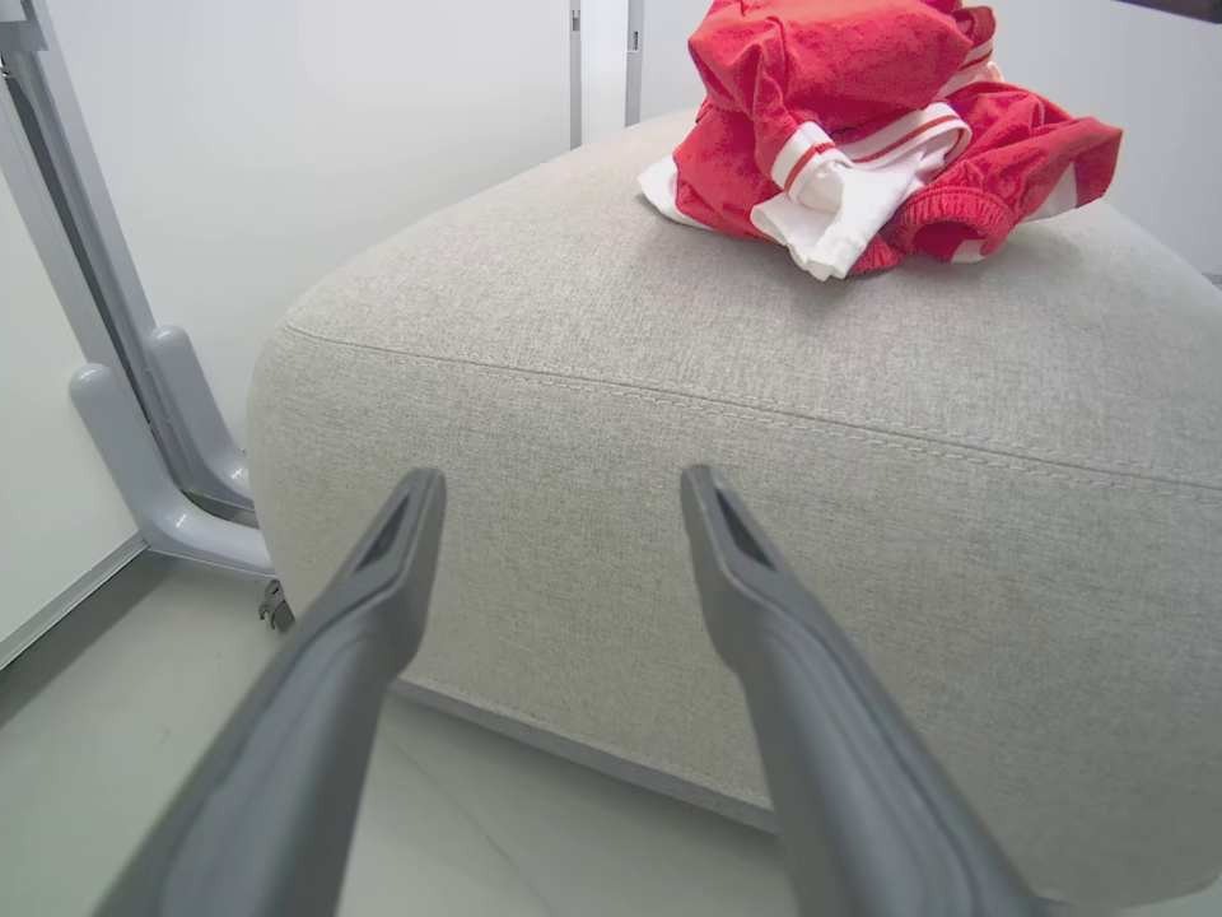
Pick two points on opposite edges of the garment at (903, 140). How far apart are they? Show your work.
Physical size ≈ 19.8 cm
Edges: (685, 140), (1118, 140)
Size in pixels = 1118 - 685 = 433 px
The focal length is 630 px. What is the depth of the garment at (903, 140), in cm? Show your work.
Depth = focal length * physical size / size in pixels = 630 * 19.8 / 433 = 28.8 cm
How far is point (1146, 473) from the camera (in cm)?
21.3
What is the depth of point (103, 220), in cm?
50.7
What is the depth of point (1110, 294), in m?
0.278
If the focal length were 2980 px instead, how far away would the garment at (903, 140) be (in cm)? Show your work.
Depth = focal length * physical size / size in pixels = 2980 * 19.8 / 433 = 136.3 cm
